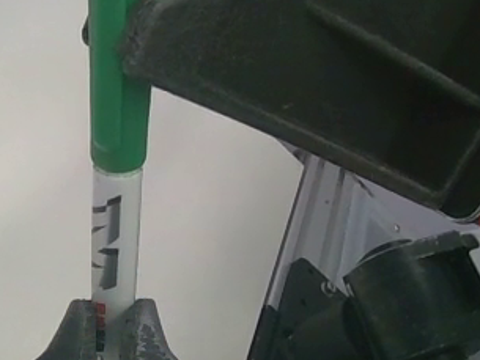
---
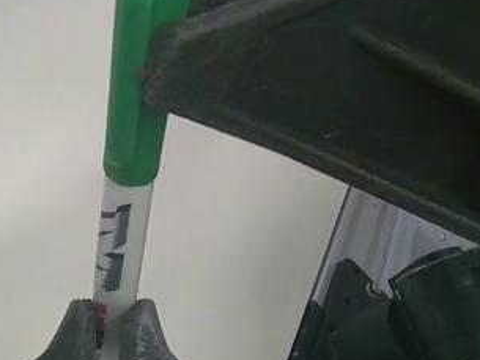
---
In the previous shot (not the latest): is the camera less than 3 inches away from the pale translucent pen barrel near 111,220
No
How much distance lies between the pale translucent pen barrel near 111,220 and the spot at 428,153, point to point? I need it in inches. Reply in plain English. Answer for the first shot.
The distance of the pale translucent pen barrel near 111,220 from the spot at 428,153 is about 2.8 inches.
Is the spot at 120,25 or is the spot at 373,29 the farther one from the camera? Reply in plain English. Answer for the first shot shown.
Of the two, the spot at 120,25 and the spot at 373,29, the farther is the spot at 373,29.
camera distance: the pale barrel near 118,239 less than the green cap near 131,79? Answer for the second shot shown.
No
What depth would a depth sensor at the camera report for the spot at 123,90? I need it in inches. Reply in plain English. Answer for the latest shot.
The spot at 123,90 lies at roughly 4.2 inches from the camera.
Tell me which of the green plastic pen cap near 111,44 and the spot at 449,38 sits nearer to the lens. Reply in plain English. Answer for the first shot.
Between the green plastic pen cap near 111,44 and the spot at 449,38, the one that comes first in depth is the green plastic pen cap near 111,44.
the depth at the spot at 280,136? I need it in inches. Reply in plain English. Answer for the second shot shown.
In camera coordinates, the spot at 280,136 has a depth of 4.3 inches.
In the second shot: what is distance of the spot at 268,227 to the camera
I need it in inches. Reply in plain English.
The spot at 268,227 sits 20.6 inches from the camera.
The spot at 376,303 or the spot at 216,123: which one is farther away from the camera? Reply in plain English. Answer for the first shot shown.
Of the spot at 376,303 and the spot at 216,123, the more remote from the camera is the spot at 216,123.
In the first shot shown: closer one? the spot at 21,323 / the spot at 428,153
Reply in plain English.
Comparing the spot at 21,323 with the spot at 428,153, the nearer to the camera is the spot at 428,153.
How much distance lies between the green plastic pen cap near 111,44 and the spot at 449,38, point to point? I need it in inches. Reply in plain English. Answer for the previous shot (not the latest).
The vector from the green plastic pen cap near 111,44 to the spot at 449,38 has a length of 2.8 inches.
